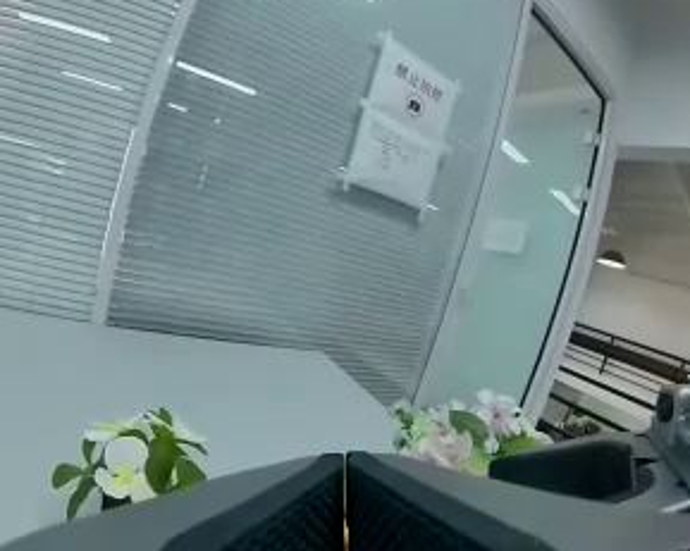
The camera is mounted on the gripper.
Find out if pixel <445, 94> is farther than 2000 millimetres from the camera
no
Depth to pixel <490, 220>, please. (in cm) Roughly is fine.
I'd estimate 142 centimetres.
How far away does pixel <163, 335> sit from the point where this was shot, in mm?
The depth is 794 millimetres.
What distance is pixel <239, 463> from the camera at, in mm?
448 millimetres.
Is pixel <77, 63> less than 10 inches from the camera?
no
